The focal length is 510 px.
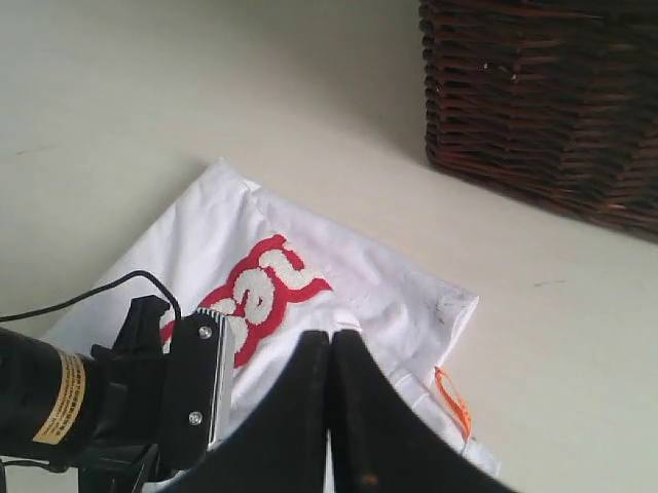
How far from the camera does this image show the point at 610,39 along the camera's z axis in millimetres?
259

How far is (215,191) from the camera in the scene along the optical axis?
1.651 feet

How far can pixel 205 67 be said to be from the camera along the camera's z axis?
23.92 inches

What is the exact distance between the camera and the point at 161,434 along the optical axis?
0.258m

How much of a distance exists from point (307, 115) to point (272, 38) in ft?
0.434

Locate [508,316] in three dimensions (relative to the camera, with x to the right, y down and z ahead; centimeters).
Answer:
(14.3, 7.1, 40.1)

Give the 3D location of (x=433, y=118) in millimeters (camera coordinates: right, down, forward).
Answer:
(87, -89, 415)

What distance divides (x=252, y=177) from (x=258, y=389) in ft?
0.693

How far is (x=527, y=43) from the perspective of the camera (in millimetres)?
289

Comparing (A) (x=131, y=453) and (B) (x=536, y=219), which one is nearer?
(A) (x=131, y=453)

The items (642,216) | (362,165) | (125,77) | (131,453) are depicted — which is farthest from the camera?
(125,77)

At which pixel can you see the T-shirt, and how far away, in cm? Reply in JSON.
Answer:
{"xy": [402, 292], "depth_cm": 42.5}

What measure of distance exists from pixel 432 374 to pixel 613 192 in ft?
0.615

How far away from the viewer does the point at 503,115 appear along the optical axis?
0.358 m

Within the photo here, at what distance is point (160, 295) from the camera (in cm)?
45.9

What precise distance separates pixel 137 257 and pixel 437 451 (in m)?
0.454

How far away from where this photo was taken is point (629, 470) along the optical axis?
1.116ft

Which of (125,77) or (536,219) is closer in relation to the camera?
(536,219)
